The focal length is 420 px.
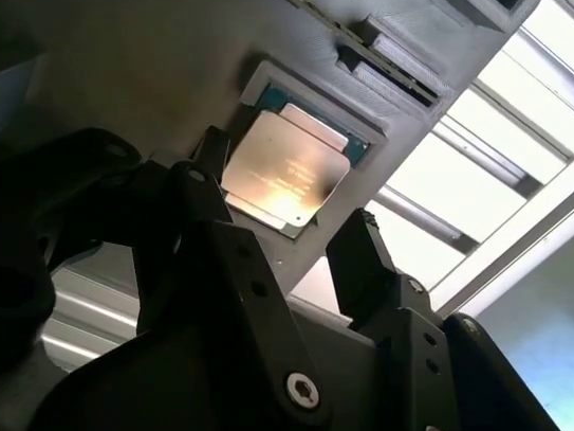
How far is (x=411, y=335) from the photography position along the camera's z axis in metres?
0.092

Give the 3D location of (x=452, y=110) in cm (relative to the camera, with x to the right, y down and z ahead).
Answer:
(6.9, -4.4, 17.6)

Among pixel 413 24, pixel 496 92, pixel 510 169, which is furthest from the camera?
pixel 510 169

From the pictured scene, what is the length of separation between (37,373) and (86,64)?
0.127 m

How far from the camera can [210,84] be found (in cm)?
15.8

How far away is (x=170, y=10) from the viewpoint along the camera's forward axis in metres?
0.143

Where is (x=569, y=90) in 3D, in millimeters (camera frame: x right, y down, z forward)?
(117, -52, 174)

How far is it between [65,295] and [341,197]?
0.515 ft

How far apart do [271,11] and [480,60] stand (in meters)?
0.081

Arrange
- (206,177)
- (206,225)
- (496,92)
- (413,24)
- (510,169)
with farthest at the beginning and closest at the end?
1. (510,169)
2. (496,92)
3. (413,24)
4. (206,177)
5. (206,225)

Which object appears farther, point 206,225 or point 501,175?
point 501,175

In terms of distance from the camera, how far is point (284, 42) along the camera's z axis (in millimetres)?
151

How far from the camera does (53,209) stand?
0.274ft

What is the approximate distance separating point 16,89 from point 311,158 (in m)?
0.110

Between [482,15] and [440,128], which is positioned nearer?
[482,15]

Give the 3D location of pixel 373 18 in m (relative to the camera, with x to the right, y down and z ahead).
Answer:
(0.031, -0.070, 0.147)

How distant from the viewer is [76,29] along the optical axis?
0.474 feet

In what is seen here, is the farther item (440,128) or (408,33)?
(440,128)

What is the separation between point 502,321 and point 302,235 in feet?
4.932

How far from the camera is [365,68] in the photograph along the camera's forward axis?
0.135 m

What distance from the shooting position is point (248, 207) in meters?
0.173

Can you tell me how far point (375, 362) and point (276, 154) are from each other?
9.2cm

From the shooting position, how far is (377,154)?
6.64 inches
